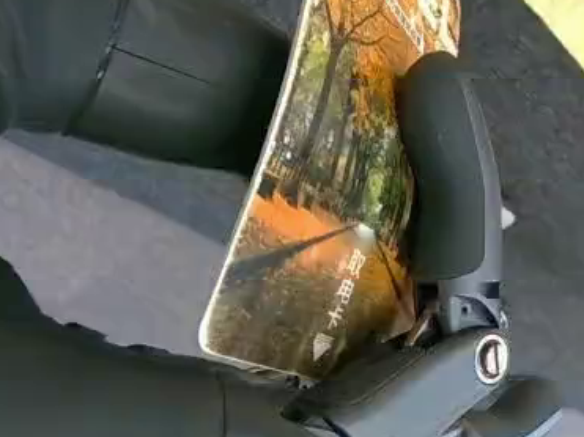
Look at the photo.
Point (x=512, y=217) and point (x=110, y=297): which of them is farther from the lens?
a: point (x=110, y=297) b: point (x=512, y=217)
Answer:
a
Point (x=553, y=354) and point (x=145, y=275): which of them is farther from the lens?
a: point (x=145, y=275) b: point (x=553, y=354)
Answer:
b
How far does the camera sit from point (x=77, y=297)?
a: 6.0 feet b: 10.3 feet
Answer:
a
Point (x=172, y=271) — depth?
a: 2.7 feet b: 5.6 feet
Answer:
b
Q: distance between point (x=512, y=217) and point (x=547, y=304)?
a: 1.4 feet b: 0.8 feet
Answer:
a
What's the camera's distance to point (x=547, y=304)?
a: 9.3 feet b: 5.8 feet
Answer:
b
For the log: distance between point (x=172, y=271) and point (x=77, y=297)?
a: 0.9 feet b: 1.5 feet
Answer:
a
